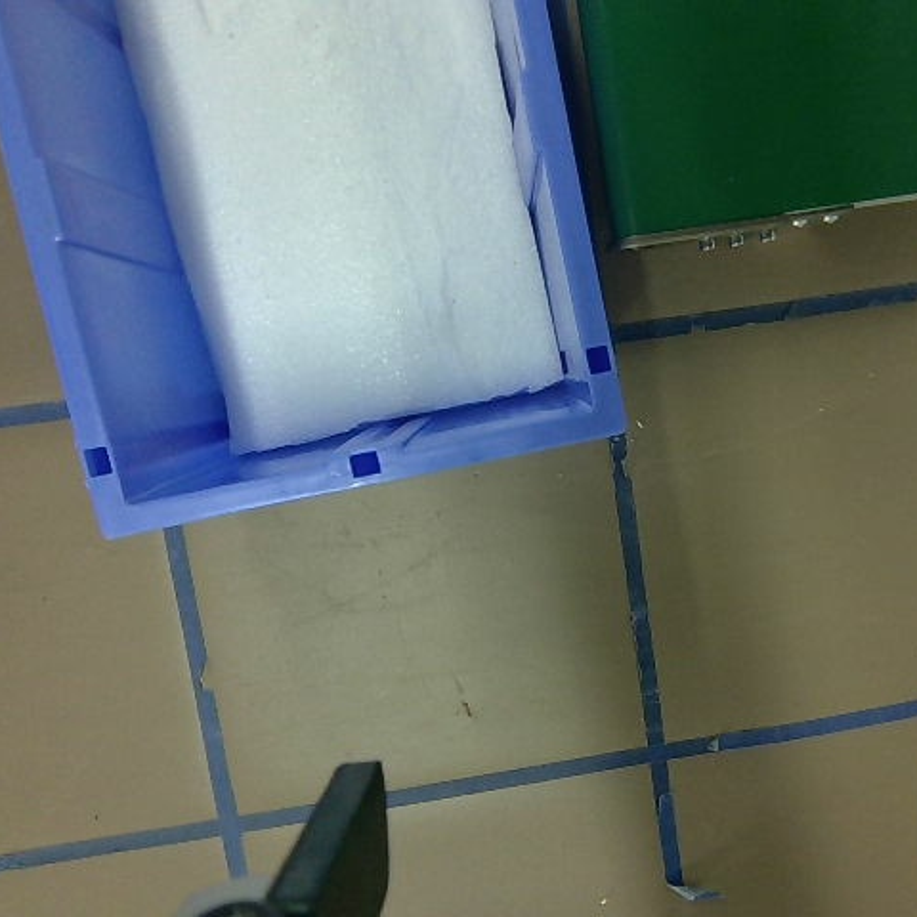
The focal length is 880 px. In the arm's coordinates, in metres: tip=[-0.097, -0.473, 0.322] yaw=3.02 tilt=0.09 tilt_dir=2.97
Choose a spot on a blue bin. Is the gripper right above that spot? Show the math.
Blue bin: pixel (140, 381)
Where the gripper would land: (553, 503)
Offset right in the picture ≈ -0.172 m
Offset up in the picture ≈ 0.070 m
Picture right, in the arm's axes = (cos(yaw), sin(yaw)) = (cos(3.02), sin(3.02)) = (-0.993, 0.121)
Picture up, in the arm's axes = (-sin(yaw), cos(yaw)) = (-0.121, -0.993)
Move = offset right * picture right + offset up * picture up = -0.172 * (-0.993, 0.121) + 0.070 * (-0.121, -0.993) = (0.162, -0.090) m
Goal = tip + move = (-0.097, -0.473) + (0.162, -0.090) = (0.065, -0.563) m
Length of the move = sqrt(0.162^2 + (-0.090)^2) = 0.185 m
Lined up (within 0.02 m)? 0.185 >= 0.02, so no
